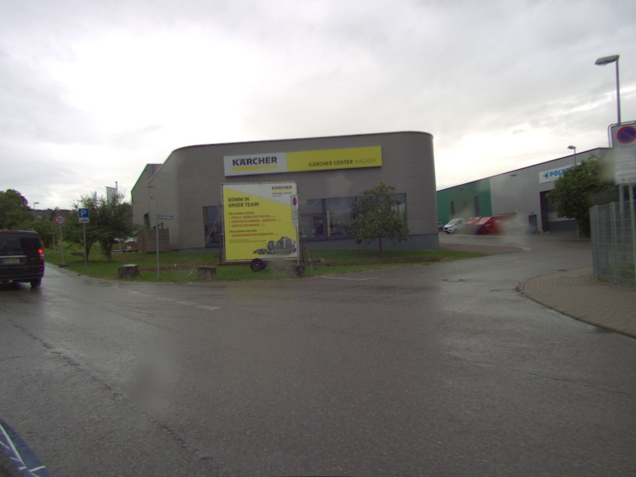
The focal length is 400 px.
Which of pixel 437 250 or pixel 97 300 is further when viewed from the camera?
pixel 437 250

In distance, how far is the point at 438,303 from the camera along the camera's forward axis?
9.04 metres

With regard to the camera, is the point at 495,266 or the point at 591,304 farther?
the point at 495,266

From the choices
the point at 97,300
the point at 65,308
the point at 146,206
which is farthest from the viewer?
the point at 146,206

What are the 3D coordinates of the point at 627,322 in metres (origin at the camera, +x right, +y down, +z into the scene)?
(5.09, 1.34, 6.51)

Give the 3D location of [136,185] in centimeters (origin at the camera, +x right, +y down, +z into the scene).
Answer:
(-2553, -727, 5575)

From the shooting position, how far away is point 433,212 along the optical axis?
102 feet

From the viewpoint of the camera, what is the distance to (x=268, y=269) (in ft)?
66.3

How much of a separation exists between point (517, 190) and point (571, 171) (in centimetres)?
1520

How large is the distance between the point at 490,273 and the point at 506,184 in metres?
41.1

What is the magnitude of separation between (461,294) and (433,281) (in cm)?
310

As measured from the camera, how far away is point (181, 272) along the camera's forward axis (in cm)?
1803

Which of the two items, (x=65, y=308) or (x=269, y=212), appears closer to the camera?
(x=65, y=308)

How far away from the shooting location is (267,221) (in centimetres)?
1899

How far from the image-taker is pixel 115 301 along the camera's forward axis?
32.8 ft

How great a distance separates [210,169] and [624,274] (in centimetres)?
2628

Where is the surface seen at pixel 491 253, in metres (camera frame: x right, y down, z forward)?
(11.42, 0.97, 26.08)

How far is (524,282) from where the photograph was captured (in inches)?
472

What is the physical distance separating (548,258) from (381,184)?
41.9 feet

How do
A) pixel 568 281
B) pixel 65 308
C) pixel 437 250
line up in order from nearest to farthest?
pixel 65 308, pixel 568 281, pixel 437 250

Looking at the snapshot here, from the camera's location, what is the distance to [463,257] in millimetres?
24034

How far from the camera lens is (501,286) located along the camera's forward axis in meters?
11.7

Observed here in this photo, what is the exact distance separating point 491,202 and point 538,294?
4967cm
